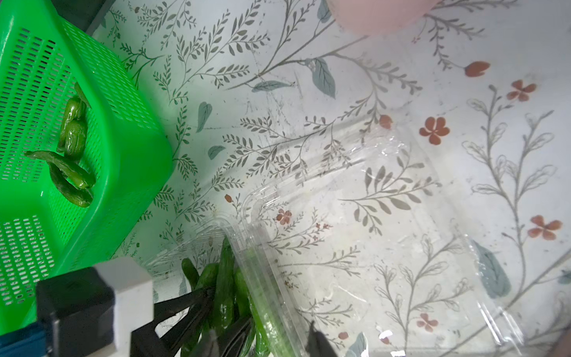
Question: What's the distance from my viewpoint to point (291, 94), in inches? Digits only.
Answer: 9.3

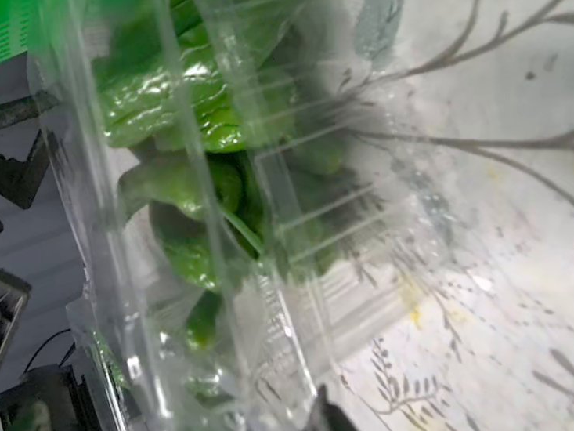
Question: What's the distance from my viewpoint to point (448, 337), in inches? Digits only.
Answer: 6.3

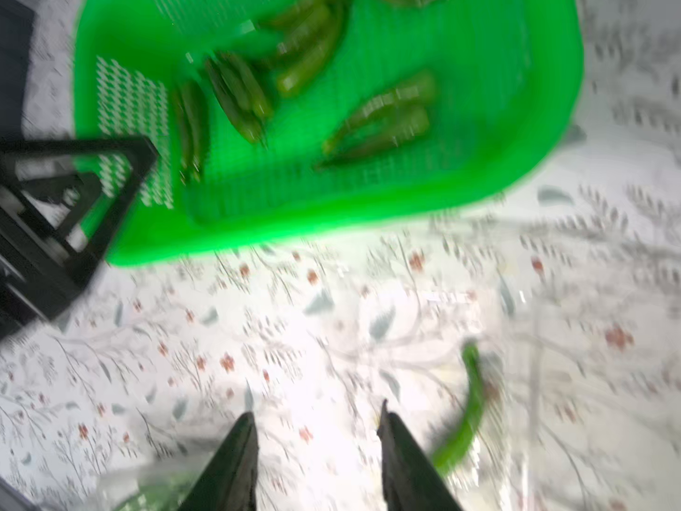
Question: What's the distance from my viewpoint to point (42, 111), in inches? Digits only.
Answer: 18.0

